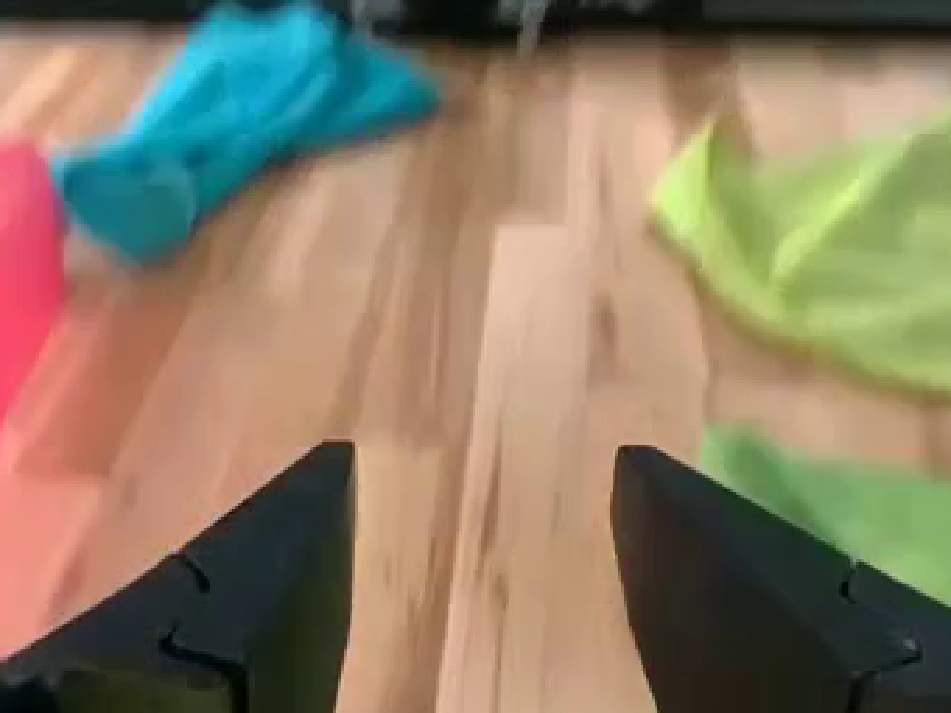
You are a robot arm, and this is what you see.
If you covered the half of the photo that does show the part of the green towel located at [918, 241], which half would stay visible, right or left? Left
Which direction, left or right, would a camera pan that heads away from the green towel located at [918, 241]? Left
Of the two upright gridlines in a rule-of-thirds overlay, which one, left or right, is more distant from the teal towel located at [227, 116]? Right
